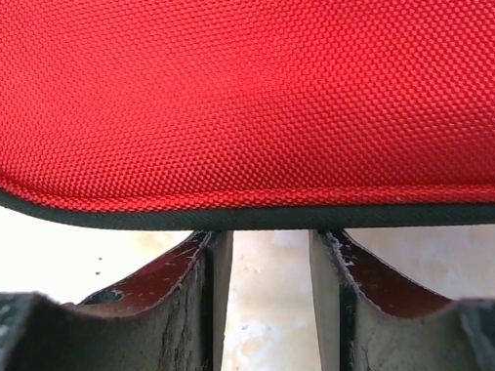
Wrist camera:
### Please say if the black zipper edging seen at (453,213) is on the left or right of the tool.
right

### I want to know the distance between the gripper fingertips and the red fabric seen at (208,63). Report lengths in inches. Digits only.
2.3

